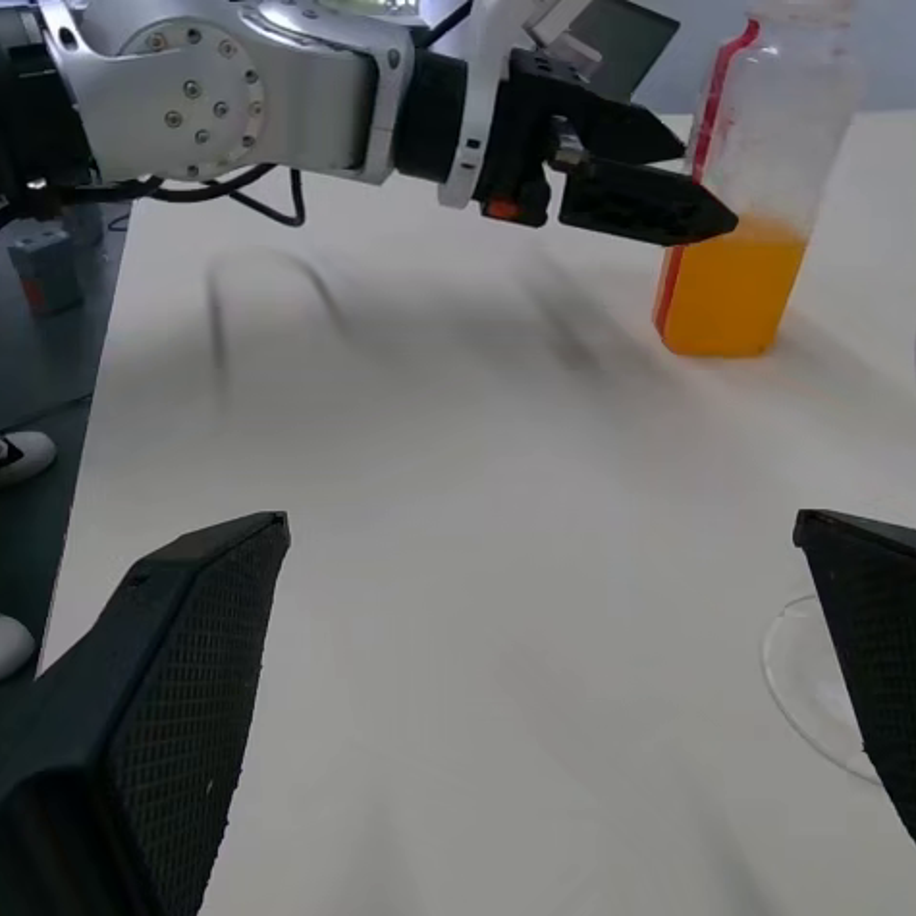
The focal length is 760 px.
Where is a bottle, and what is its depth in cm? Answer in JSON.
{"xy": [781, 91], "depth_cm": 30.2}
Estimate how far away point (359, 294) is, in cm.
39.6
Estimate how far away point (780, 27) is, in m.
0.30
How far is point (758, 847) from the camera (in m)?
0.18
